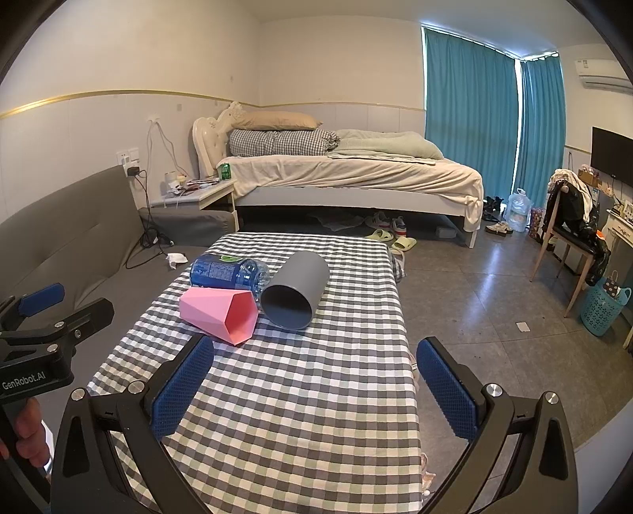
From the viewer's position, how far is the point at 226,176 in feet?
4.955

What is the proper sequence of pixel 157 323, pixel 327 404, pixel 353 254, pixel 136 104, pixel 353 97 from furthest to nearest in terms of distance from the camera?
pixel 353 97
pixel 136 104
pixel 353 254
pixel 157 323
pixel 327 404

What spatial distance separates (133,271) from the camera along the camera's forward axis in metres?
0.819

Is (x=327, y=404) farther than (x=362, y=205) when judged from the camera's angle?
No

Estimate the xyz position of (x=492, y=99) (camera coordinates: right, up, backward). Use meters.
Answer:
(2.440, 2.301, -2.093)

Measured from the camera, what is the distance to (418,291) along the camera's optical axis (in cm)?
120.6

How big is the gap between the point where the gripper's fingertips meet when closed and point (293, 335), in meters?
0.177

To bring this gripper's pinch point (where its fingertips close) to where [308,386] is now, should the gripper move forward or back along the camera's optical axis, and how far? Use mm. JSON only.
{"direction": "forward", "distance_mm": 103}

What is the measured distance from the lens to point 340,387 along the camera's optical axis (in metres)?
0.231

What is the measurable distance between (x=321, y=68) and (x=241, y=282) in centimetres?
319.7

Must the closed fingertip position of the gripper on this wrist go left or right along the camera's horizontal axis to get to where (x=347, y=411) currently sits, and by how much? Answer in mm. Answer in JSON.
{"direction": "right", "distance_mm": 29}

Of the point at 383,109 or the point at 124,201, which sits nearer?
the point at 124,201

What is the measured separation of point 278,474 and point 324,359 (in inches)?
5.59

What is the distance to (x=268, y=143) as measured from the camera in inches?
65.76

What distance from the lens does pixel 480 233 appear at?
6.286 ft

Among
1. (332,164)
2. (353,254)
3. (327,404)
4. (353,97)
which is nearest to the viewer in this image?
(327,404)

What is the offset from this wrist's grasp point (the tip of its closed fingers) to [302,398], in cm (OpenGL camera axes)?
(-1.5, -9.7, -9.1)

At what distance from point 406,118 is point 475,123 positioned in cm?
102.5

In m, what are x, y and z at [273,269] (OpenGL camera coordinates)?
(-0.077, -0.007, -0.435)

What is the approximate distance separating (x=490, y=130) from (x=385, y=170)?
2.457 metres

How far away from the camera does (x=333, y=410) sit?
0.679 feet

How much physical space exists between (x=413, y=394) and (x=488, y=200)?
3.531 meters

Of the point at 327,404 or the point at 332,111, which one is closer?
the point at 327,404

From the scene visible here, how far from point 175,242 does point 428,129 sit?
308.1 cm

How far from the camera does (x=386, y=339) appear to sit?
0.940 ft

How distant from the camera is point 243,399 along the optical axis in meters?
0.215

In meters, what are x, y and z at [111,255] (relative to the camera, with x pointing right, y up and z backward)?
(-0.906, 0.046, -0.798)
